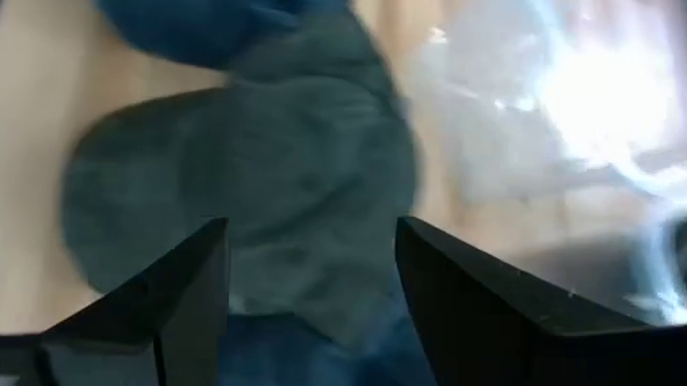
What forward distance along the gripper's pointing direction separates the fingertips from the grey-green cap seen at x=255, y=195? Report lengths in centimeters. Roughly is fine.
Approximately 12 centimeters.
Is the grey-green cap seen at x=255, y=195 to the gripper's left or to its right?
Left.
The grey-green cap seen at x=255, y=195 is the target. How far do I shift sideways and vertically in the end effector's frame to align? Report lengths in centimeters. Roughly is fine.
2 centimeters left, 4 centimeters down.
